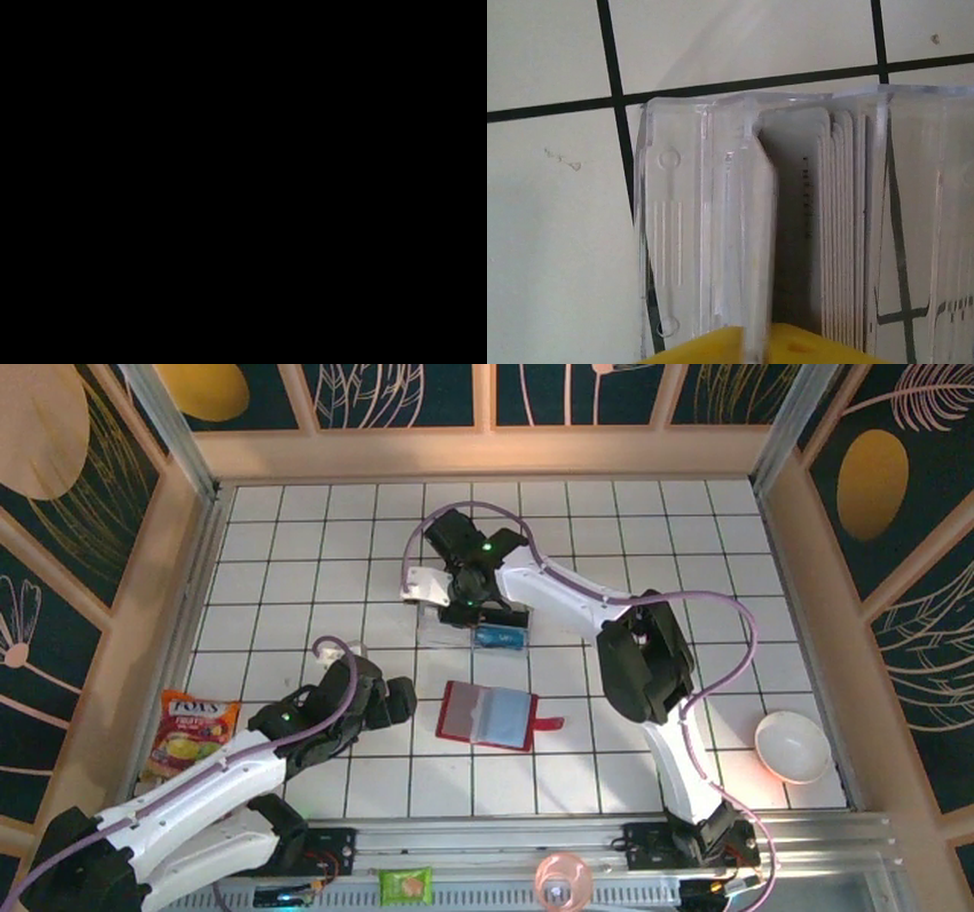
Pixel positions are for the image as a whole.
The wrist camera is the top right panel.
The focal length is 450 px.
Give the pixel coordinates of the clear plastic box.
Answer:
(973, 222)

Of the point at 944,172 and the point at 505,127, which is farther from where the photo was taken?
the point at 944,172

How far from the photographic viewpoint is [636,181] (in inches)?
6.36

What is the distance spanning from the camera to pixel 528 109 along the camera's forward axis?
0.507 feet

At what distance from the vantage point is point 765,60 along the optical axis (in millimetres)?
165

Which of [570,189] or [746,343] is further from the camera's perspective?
[570,189]

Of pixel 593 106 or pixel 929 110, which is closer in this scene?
pixel 593 106

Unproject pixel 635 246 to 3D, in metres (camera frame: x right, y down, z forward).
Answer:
(-0.034, 0.023, 0.164)

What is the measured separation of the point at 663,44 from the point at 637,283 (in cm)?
8.6

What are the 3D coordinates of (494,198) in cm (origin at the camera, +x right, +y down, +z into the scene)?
(-8.0, 0.6, 15.5)

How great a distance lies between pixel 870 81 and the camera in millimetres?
172

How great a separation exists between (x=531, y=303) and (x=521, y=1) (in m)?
0.10

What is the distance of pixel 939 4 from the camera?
17.3cm

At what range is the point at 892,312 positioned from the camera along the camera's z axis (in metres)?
0.18

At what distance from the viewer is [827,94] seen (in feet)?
0.55

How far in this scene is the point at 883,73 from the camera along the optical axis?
172 millimetres

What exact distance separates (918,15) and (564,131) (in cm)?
13.9
